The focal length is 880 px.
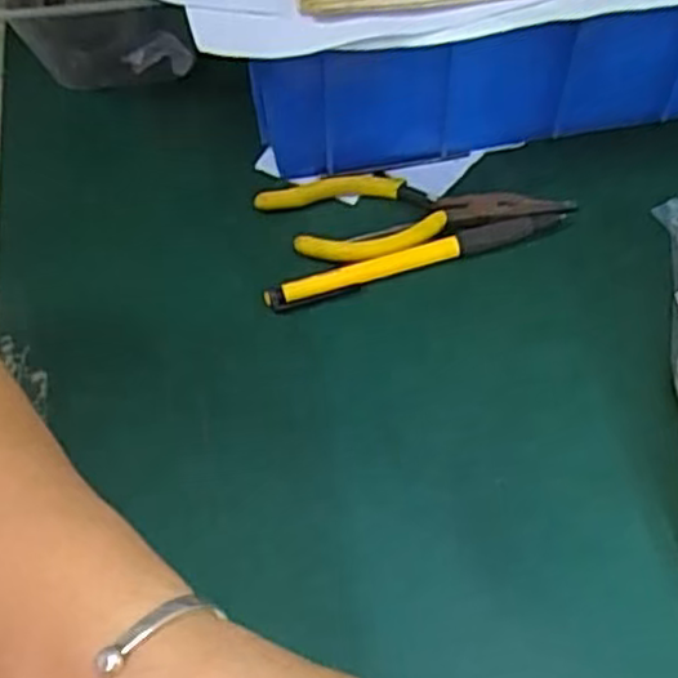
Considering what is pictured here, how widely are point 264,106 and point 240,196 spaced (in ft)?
0.141

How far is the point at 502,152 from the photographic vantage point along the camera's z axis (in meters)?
0.441

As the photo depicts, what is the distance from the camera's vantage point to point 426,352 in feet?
1.227

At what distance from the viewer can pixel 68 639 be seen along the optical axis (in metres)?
0.202

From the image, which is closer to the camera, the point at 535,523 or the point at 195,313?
the point at 535,523

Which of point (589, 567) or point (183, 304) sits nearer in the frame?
point (589, 567)

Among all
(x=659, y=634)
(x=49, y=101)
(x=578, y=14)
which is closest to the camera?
(x=659, y=634)

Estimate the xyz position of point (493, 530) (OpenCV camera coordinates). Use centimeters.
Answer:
(5.9, 7.3, 33.0)

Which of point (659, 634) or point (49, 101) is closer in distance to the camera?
point (659, 634)

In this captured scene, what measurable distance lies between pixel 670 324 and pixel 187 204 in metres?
0.231

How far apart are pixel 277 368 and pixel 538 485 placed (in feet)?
0.387

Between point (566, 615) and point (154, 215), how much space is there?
0.264m

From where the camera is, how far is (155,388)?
36.9 cm

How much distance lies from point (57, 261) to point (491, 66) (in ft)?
0.702

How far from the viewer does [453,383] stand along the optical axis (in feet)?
1.197

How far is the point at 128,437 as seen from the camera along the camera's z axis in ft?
1.181

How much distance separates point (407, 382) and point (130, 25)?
21.6 centimetres

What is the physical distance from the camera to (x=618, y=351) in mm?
375

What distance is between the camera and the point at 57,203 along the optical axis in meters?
0.436

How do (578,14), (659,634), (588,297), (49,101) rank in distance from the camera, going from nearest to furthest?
(659,634)
(578,14)
(588,297)
(49,101)

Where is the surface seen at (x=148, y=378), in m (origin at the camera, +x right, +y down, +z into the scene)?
(-0.081, 0.017, 0.372)

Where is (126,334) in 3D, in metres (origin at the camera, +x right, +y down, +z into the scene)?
(-0.093, -0.001, 0.386)

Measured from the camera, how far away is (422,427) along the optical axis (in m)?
0.355
